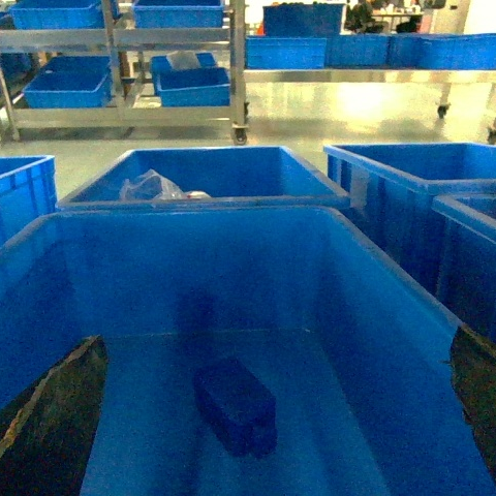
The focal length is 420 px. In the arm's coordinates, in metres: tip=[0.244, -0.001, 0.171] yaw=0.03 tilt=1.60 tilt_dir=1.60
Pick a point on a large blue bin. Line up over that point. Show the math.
Large blue bin: pixel (24, 259)
Spot straight below the gripper: below the image
Error right in the image ≈ -0.200 m
Error up in the image ≈ 0.249 m
Image right, in the arm's axes = (cos(yaw), sin(yaw)) = (cos(0.03), sin(0.03)) = (1.000, 0.030)
Image up, in the arm's axes = (-sin(yaw), cos(yaw)) = (-0.030, 1.000)
Move = error right × image right + error up × image up = -0.200 × (1.000, 0.030) + 0.249 × (-0.030, 1.000) = (-0.207, 0.243) m
Target = tip + move = (0.244, -0.001) + (-0.207, 0.243) = (0.037, 0.242) m
Length of the move = √((-0.207)² + 0.243²) = 0.319 m
Lined up already (within 0.02 m)? 0.319 ≥ 0.02, so no
